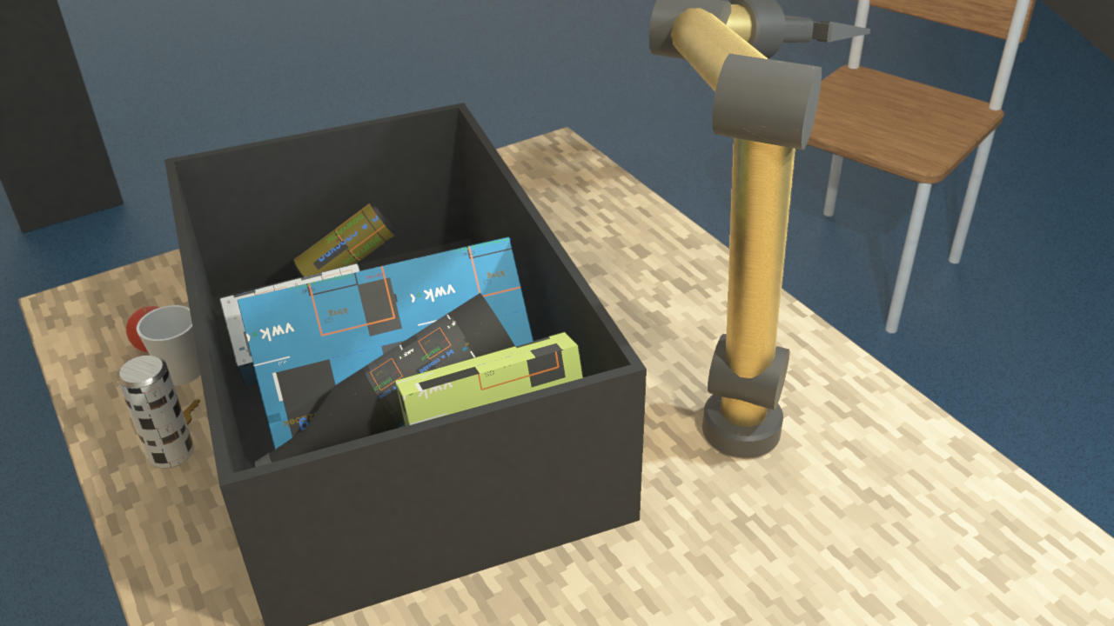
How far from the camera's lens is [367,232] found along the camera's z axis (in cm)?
135.4

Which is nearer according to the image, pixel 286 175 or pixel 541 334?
pixel 541 334

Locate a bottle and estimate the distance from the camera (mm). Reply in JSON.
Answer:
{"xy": [376, 384], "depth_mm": 1091}

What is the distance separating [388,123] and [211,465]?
19.90 inches

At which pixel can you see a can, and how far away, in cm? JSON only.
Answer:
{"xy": [346, 243], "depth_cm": 135.3}

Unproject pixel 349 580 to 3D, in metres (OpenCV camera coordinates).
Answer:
(-0.203, 0.262, 1.013)

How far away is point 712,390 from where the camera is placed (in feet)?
3.82

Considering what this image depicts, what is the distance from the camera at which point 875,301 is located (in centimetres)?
269.0

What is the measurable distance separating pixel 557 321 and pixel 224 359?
1.492 ft

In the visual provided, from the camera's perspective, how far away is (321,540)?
967mm

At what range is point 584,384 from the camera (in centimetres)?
97.5

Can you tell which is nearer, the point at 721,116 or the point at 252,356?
the point at 721,116

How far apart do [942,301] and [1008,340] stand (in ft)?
0.65

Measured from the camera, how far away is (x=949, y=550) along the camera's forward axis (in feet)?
3.57

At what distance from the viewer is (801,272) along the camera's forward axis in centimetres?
279.4

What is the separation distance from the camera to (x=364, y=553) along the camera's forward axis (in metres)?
1.00

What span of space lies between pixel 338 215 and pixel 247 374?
0.933 feet

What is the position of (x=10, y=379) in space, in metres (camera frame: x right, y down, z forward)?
(-1.327, 0.162, 2.515)

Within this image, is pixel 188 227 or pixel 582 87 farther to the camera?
pixel 582 87
